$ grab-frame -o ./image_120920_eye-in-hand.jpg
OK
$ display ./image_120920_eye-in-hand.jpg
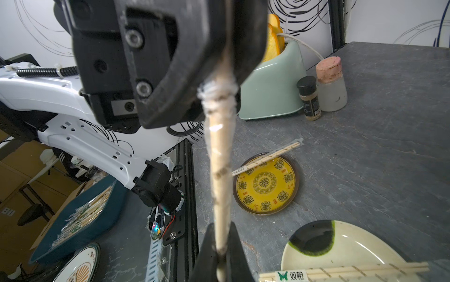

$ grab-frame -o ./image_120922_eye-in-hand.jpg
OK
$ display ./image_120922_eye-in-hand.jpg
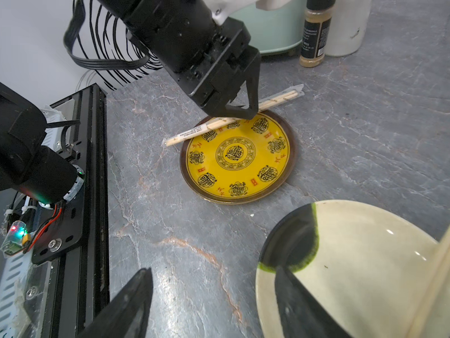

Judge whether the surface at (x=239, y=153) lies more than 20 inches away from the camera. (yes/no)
No.
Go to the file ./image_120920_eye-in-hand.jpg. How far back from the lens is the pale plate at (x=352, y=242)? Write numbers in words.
Nine inches.
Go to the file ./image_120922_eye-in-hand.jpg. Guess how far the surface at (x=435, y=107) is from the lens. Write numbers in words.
Ten inches.
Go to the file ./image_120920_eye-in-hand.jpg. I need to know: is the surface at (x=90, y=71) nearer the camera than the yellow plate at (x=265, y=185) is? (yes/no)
Yes.
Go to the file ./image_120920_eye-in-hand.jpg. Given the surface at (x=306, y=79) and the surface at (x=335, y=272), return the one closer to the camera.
The surface at (x=335, y=272).
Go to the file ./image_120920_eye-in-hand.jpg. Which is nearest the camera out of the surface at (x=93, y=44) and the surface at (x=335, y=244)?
The surface at (x=93, y=44).
